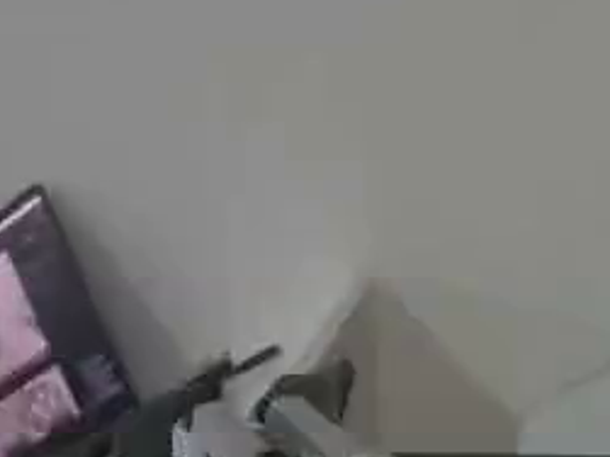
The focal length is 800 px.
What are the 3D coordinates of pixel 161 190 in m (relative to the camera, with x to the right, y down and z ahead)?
(-0.136, -0.038, 0.832)

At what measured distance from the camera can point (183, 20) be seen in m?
0.762

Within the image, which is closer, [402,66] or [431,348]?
[402,66]

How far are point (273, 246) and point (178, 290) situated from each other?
0.119 meters

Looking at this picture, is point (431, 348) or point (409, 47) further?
point (431, 348)

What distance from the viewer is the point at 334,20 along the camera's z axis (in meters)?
0.712

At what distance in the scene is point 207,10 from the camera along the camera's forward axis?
75.1cm

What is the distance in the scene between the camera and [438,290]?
768 millimetres

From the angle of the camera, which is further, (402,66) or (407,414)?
(407,414)

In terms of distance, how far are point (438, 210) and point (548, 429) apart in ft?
0.746

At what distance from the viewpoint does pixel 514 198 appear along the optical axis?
0.711 metres

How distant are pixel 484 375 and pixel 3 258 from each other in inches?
19.70

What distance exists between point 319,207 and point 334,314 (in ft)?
0.388

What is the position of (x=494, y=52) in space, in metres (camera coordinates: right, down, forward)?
(0.163, -0.152, 0.672)

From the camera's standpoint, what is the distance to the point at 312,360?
62.7 cm

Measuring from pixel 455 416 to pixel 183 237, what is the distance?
0.327 metres

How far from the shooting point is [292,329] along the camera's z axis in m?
0.743

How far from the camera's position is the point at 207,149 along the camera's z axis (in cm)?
79.9

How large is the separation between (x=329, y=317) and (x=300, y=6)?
0.275 metres

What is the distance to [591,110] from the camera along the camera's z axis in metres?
0.658

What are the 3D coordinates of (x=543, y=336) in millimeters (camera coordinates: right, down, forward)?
(228, 105, 749)
